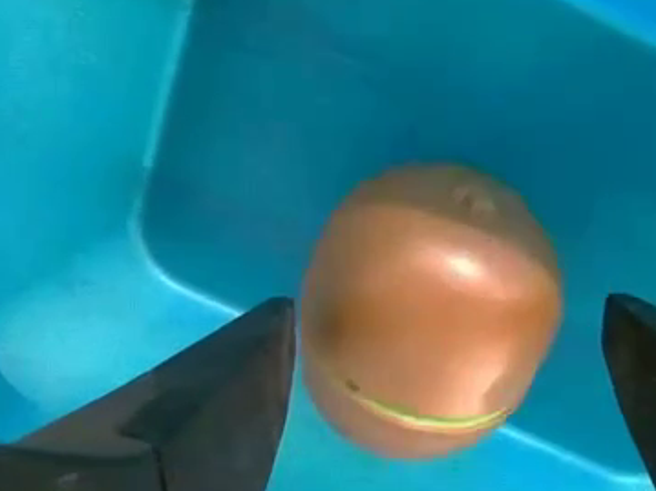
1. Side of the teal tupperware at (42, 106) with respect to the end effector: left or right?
Left.
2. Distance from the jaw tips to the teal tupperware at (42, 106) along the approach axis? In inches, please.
0.3 inches.
